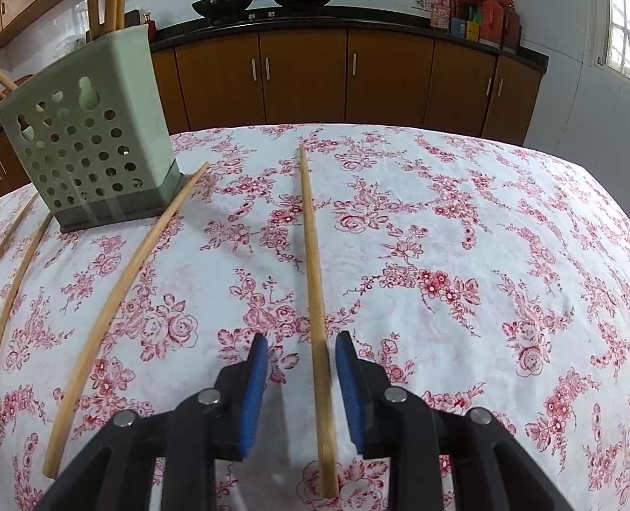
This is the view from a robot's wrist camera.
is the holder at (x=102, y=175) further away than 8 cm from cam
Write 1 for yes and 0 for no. 1
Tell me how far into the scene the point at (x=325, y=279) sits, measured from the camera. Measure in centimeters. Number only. 15.5
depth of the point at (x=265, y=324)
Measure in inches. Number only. 5.3
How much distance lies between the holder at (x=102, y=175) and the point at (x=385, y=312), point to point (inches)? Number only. 8.3
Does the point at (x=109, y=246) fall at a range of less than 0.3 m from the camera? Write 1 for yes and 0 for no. 1
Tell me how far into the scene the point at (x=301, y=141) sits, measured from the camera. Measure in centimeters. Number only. 27.3
